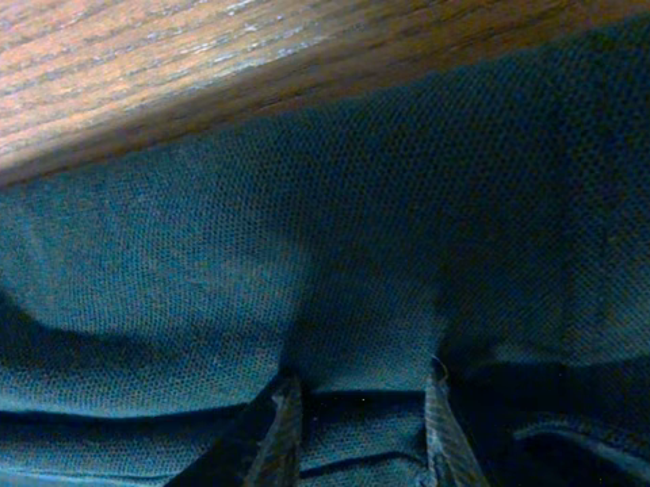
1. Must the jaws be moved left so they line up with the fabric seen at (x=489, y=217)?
no
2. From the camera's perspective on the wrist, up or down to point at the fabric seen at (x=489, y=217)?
up
